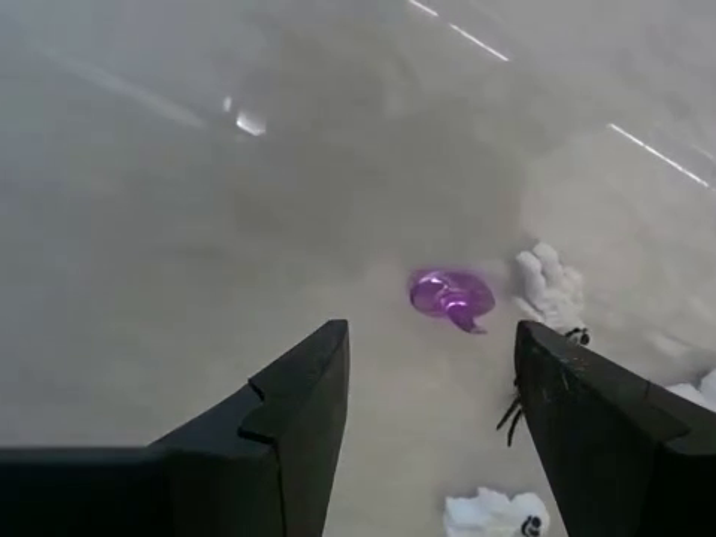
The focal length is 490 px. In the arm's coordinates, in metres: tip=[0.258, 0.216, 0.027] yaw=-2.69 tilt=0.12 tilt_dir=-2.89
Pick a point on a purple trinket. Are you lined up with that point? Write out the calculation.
Purple trinket: at (449, 296)
Going straight down, the gripper lands at: (424, 293)
Offset right in the picture: about 0.006 m
Offset up in the picture: about -0.001 m
Picture right, in the arm's axes = (cos(yaw), sin(yaw)) = (cos(-2.69), sin(-2.69)) = (-0.900, -0.436)
Picture up, in the arm's axes = (-sin(yaw), cos(yaw)) = (0.436, -0.900)
Move = offset right * picture right + offset up * picture up = 0.006 * (-0.900, -0.436) + (-0.001) * (0.436, -0.900) = (-0.006, -0.002) m
Goal = tip + move = (0.258, 0.216) + (-0.006, -0.002) = (0.252, 0.214) m
Distance to move = sqrt((-0.006)^2 + (-0.002)^2) = 0.006 m
Lined up (within 0.02 m)? 0.006 < 0.02, so yes
